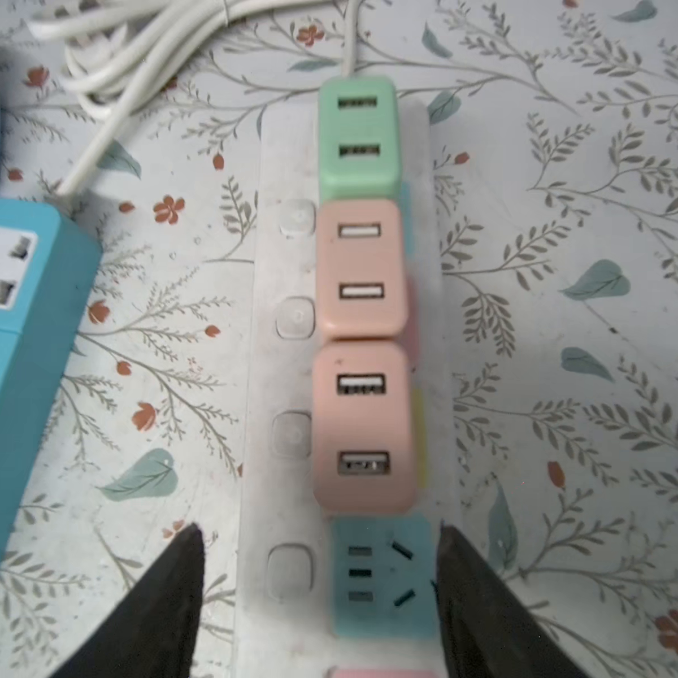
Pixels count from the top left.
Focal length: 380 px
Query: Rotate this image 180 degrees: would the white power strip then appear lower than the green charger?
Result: No.
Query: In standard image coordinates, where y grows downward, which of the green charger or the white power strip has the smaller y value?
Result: The green charger.
